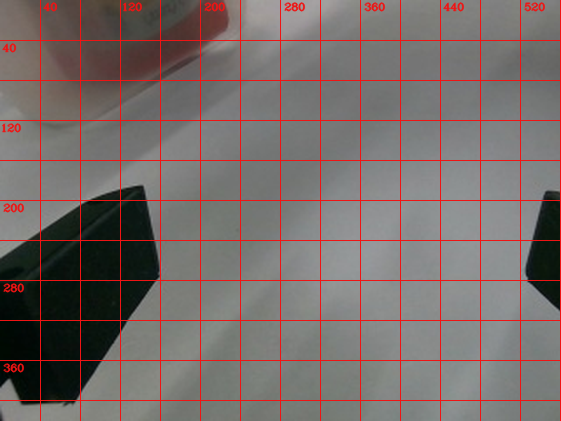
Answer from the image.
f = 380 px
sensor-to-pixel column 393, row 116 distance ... 18.5 cm
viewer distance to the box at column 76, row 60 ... 16.8 cm
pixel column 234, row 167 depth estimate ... 17.4 cm
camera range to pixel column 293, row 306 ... 13.7 cm
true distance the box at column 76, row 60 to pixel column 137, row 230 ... 12.5 cm
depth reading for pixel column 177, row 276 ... 14.8 cm
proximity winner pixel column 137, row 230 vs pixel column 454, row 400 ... Pixel column 137, row 230
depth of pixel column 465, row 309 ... 13.1 cm
